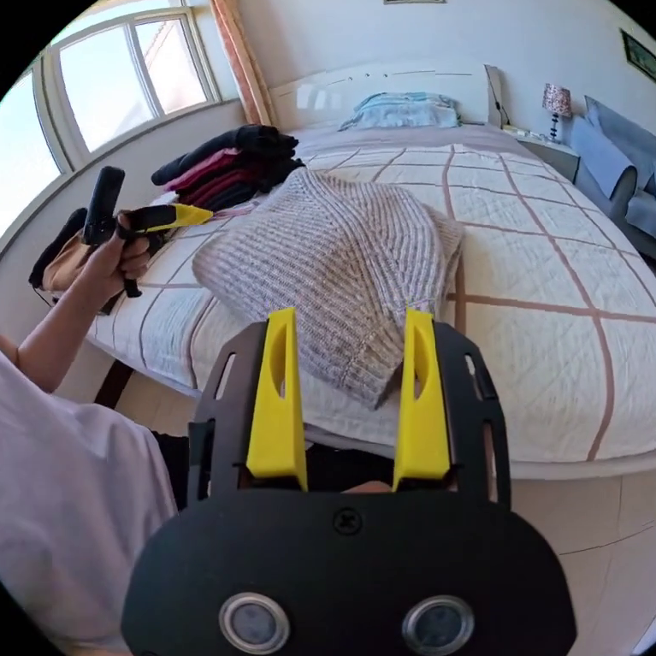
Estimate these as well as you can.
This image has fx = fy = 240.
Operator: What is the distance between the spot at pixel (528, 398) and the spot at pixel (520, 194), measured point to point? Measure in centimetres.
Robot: 50.5cm.
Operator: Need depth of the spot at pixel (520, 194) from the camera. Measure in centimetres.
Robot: 38.7cm.
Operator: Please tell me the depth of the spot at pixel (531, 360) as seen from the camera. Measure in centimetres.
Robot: 18.0cm.
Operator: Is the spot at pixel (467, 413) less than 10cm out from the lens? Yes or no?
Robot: Yes.
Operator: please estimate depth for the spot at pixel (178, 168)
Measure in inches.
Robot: 19.3in.
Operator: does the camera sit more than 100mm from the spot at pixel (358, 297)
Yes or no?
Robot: Yes.
